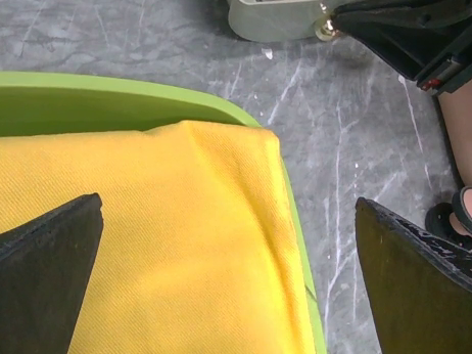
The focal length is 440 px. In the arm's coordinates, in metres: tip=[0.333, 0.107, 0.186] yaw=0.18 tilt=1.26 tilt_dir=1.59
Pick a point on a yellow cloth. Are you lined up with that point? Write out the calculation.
Yellow cloth: at (195, 327)
Spot straight below the gripper: (148, 240)
Error right in the picture ≈ 0.029 m
Error up in the picture ≈ -0.043 m
Picture right, in the arm's axes = (cos(yaw), sin(yaw)) = (cos(0.18), sin(0.18)) = (0.984, 0.179)
Picture up, in the arm's axes = (-sin(yaw), cos(yaw)) = (-0.179, 0.984)
Move = error right × picture right + error up × picture up = 0.029 × (0.984, 0.179) + (-0.043) × (-0.179, 0.984) = (0.036, -0.037) m
New position = tip + move = (0.333, 0.107) + (0.036, -0.037) = (0.369, 0.070) m
Distance to move = √(0.036² + (-0.037)²) = 0.052 m
Lined up (within 0.02 m)? 0.052 ≥ 0.02, so no
